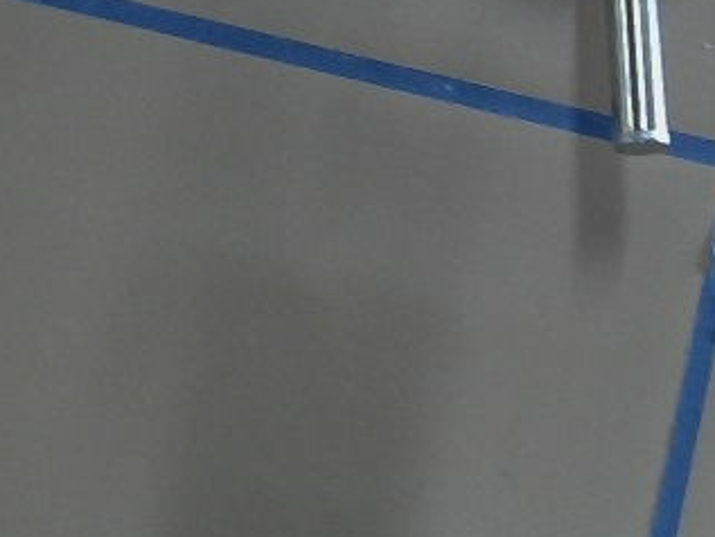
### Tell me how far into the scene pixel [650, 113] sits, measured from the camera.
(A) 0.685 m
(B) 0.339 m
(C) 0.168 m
(B)

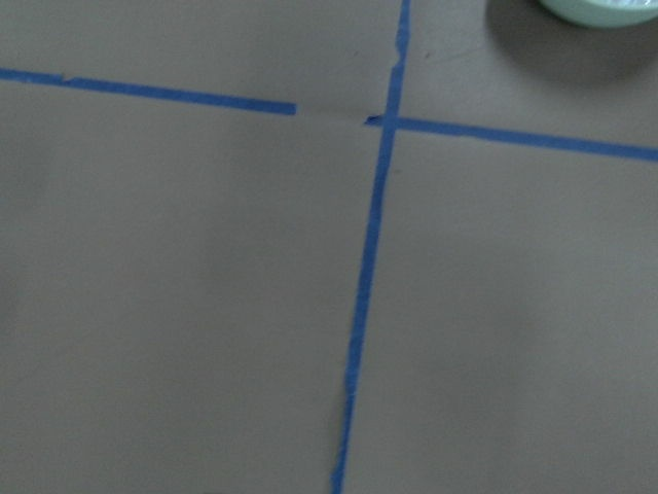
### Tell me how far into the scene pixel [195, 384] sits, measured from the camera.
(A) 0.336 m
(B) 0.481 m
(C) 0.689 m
(A)

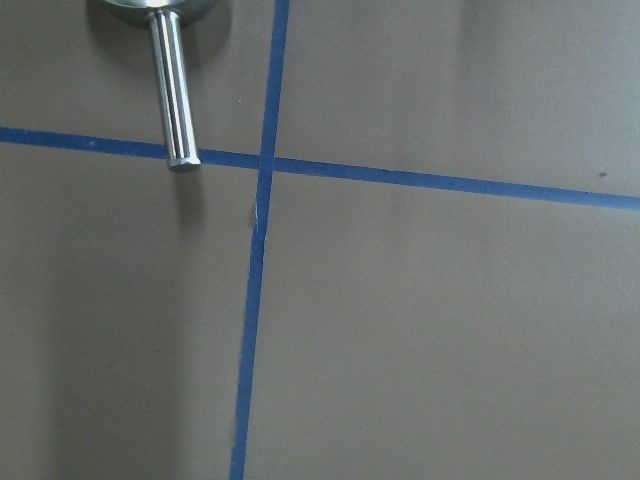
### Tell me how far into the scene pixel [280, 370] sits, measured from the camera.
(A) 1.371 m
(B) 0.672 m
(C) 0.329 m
(C)

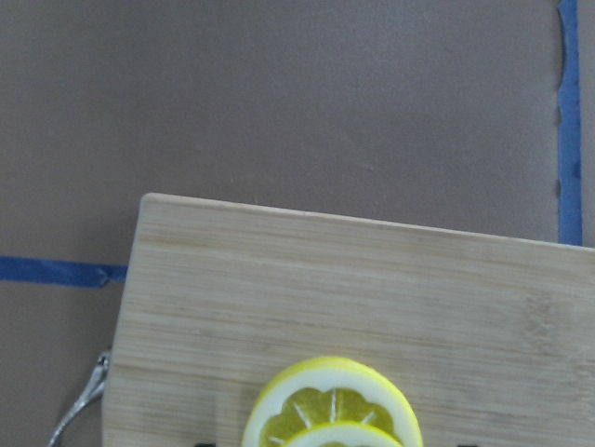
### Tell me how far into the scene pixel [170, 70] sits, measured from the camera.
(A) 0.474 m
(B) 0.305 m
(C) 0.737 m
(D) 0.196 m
(D)

